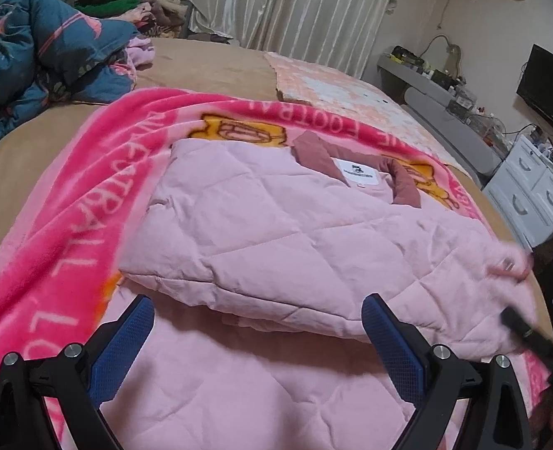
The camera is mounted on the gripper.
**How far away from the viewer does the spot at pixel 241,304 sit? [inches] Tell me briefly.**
6.2 inches from the camera.

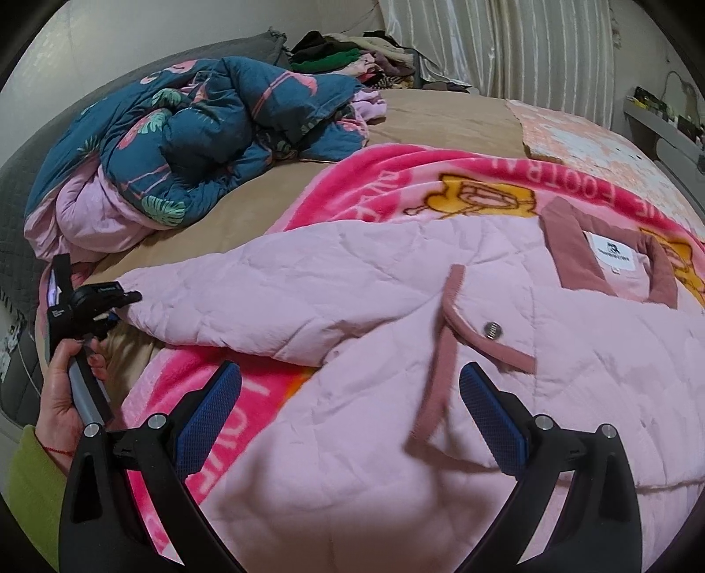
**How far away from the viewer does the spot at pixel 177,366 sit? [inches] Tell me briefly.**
9.5 inches from the camera.

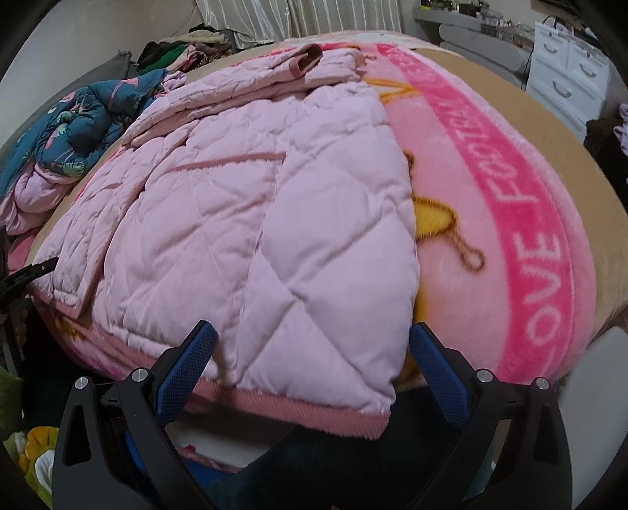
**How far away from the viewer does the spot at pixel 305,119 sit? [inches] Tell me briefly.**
8.6 inches from the camera.

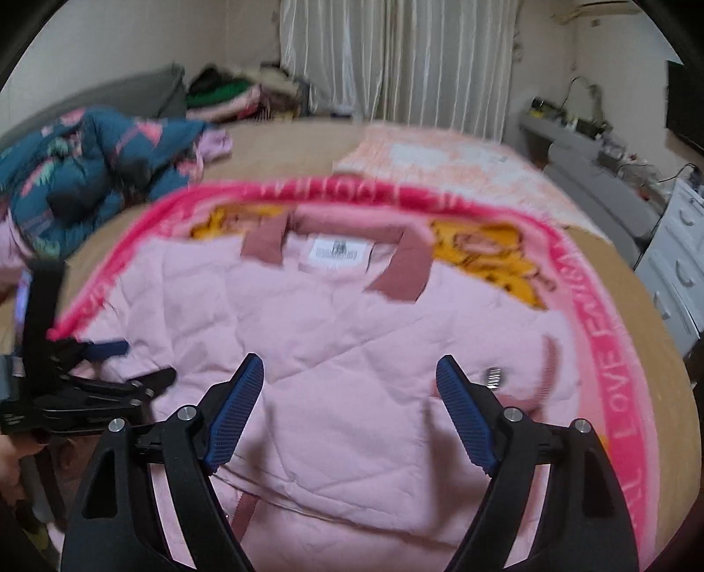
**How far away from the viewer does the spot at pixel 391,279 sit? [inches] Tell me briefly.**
11.1 inches from the camera.

